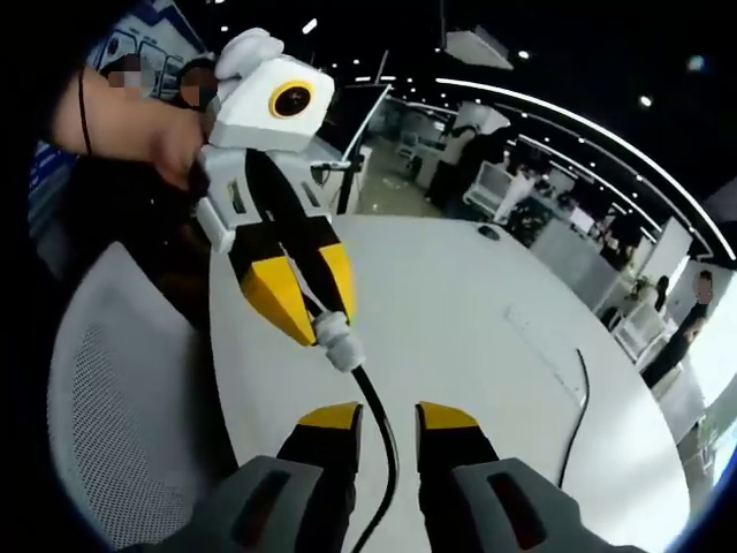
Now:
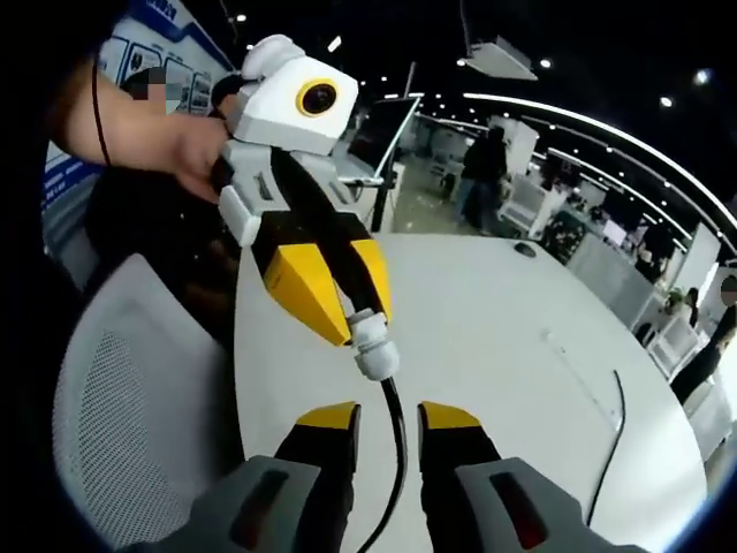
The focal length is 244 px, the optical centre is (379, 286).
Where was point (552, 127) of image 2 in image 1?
[524, 115]
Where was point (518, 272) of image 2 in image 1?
[482, 255]
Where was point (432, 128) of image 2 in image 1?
[401, 111]
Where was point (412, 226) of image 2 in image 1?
[378, 207]
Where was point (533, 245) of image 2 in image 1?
[497, 229]
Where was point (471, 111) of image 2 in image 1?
[442, 95]
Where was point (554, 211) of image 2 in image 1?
[521, 196]
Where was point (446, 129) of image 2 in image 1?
[415, 112]
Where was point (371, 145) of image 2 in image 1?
[339, 129]
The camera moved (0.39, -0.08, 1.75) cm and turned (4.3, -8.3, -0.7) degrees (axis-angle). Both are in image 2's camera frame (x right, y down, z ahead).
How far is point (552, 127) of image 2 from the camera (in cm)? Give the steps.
Same point in image 1: (524, 115)
Lens distortion: too large to triangulate
Depth by eye ≈ 318.8 cm
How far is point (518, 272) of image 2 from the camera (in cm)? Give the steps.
Same point in image 1: (482, 255)
Lens distortion: too large to triangulate
Depth by eye ≈ 68.2 cm
